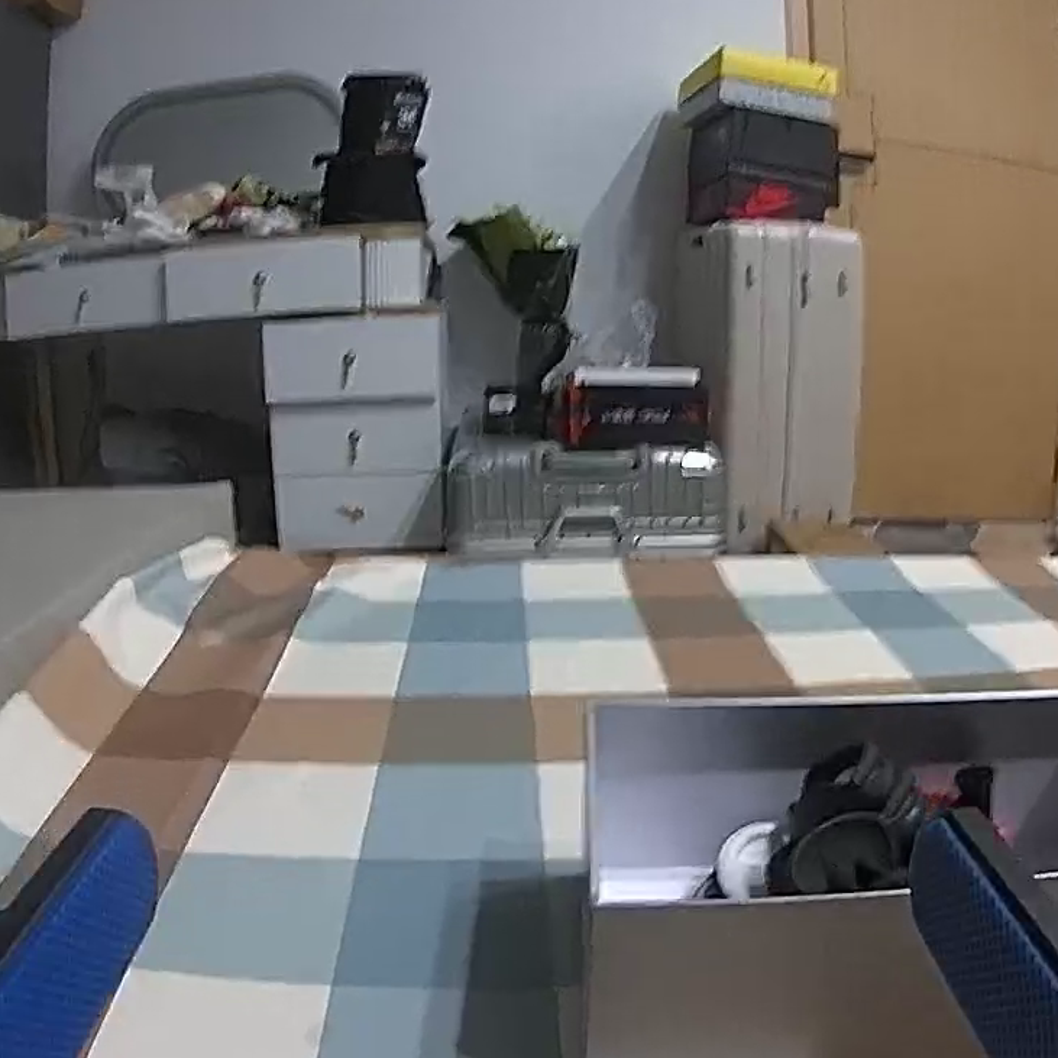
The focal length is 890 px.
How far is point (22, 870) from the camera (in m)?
0.270
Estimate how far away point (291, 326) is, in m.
1.617
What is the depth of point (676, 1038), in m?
0.185
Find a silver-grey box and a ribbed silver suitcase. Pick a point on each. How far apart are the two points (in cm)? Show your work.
Silver-grey box: at (702, 993), depth ≈ 18.0 cm
Ribbed silver suitcase: at (517, 497), depth ≈ 149.5 cm
Gap across the image ≈ 22.2 cm
Depth gap = 149.5 − 18.0 = 131.5 cm
Distance = √(gap across the image² + depth gap²) = √(22.2² + 131.5²) = 133.4 cm
